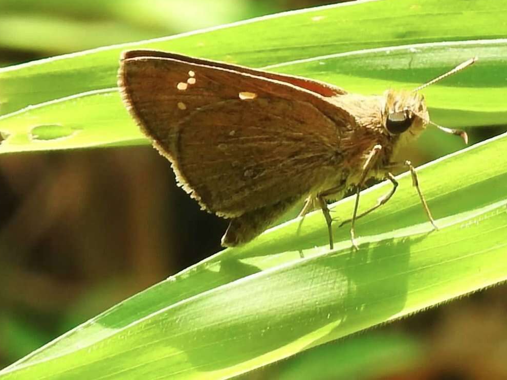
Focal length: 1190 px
### Is the brown butterfly at column 269, row 136 at less than 0.2 meters from the camera?
A. Yes
B. No
A

### What is the depth value of point column 321, row 164?
A. 0.142 meters
B. 0.068 meters
C. 0.300 meters
B

### depth of point column 215, row 133
A. 0.032 meters
B. 0.067 meters
B

### Estimate how far from the lens point column 416, row 117 is.
A. 0.063 meters
B. 0.040 meters
A

### Where along the depth axis is point column 477, row 4, counting from the camera?
A. 0.033 meters
B. 0.059 meters
B

